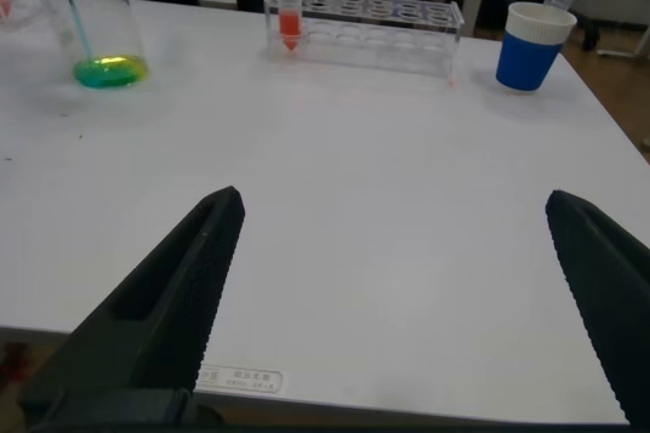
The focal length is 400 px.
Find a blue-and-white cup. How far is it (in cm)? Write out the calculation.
Pixel: (540, 24)
Edges: (504, 41), (558, 52)
Span in the image = √((558 − 504)² + (52 − 41)²) = 55 px
Physical span ≈ 6.4 cm
Distance from the camera = focal length × physical span / span in the image = 400 × 6.4 / 55 = 46.5 cm
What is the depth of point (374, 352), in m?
0.232
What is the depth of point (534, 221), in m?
0.329
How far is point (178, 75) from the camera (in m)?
0.456
